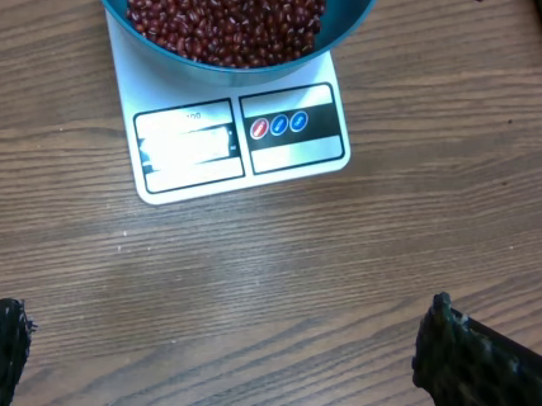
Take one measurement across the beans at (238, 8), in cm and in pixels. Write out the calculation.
Actual size ≈ 12.8 cm
Edge pixels: (127, 8), (324, 8)
Size in pixels = 324 − 127 = 197 px
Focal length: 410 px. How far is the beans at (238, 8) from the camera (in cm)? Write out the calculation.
Depth = focal length × actual size / size in pixels = 410 × 12.8 / 197 = 26.6 cm
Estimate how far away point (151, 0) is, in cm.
26.0
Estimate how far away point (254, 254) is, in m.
0.293
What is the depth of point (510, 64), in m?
0.337
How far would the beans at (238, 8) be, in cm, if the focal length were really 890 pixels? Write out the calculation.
Depth = focal length × actual size / size in pixels = 890 × 12.8 / 197 = 57.8 cm
